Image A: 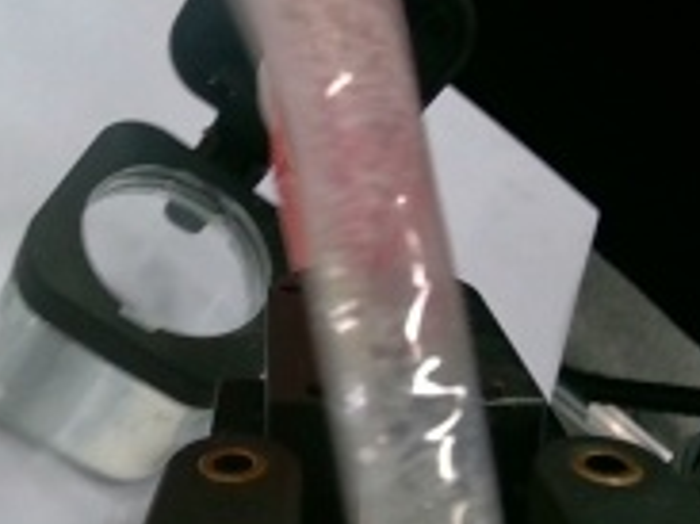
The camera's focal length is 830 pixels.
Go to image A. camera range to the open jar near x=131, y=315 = 21.0 cm
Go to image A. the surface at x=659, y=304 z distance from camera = 139.4 cm
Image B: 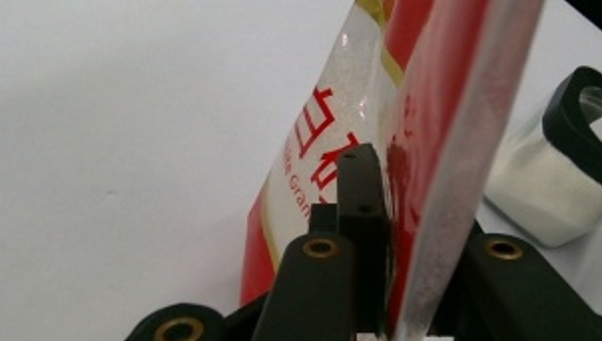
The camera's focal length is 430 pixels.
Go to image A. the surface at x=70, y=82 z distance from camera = 35.0 cm
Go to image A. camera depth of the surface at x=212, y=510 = 6.8 cm
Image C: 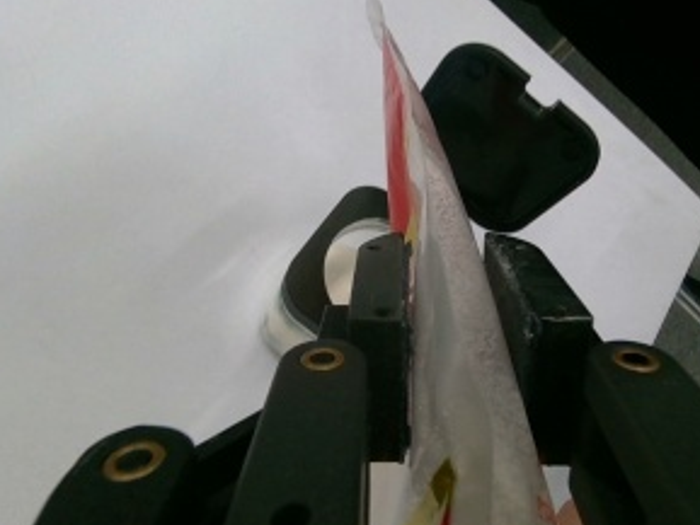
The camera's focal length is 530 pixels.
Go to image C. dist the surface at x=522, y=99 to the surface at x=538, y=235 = 19.0 cm
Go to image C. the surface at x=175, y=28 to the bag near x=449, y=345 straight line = 32.7 cm
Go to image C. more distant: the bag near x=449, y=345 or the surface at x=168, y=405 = the surface at x=168, y=405
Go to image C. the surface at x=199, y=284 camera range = 29.1 cm
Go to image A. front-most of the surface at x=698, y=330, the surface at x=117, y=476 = the surface at x=117, y=476
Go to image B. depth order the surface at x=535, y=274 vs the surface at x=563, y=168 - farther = the surface at x=563, y=168
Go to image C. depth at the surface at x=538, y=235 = 36.5 cm
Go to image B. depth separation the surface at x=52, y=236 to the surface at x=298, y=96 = 8.3 cm
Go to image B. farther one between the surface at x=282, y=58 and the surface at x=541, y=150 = the surface at x=282, y=58
